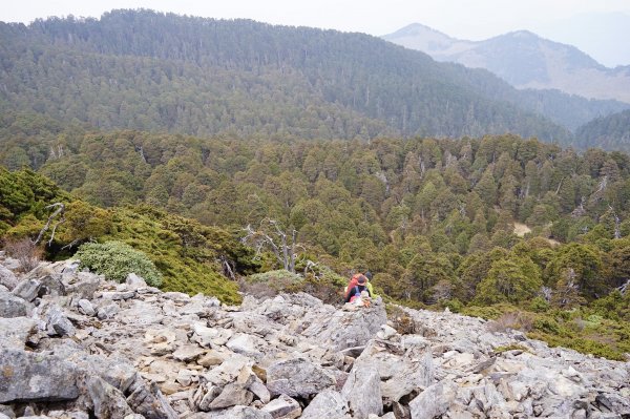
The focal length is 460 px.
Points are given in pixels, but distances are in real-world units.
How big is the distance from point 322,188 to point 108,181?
32.1 m

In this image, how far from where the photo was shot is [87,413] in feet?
18.0

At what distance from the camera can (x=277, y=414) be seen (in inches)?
258

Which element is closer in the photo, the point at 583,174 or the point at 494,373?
the point at 494,373

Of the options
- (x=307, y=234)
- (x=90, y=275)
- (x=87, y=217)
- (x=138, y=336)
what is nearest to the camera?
(x=138, y=336)

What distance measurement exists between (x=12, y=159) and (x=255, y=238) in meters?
55.7

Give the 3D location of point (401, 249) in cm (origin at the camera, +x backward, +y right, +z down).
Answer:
(-5516, 1037, 478)

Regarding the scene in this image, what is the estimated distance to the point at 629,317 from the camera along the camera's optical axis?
32969 mm

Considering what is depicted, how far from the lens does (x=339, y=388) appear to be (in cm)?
756

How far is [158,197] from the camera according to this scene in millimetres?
66625

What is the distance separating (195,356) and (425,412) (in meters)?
3.89

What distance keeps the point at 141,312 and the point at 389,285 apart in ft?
105

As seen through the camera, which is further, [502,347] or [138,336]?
[502,347]

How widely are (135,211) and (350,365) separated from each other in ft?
77.4

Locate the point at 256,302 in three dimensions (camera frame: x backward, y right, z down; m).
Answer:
(-15.77, -1.99, 3.20)

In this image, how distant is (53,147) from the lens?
3125 inches

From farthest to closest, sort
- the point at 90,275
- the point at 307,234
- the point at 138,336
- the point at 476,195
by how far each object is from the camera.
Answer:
the point at 476,195 > the point at 307,234 > the point at 90,275 > the point at 138,336

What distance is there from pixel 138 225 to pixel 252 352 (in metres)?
15.9

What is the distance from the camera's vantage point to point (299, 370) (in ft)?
24.2

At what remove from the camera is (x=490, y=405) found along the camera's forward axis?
314 inches

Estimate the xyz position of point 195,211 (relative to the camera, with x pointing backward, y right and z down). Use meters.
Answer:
(-62.16, -16.08, 0.28)

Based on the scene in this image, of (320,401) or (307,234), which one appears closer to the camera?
(320,401)

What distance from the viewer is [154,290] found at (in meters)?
13.0
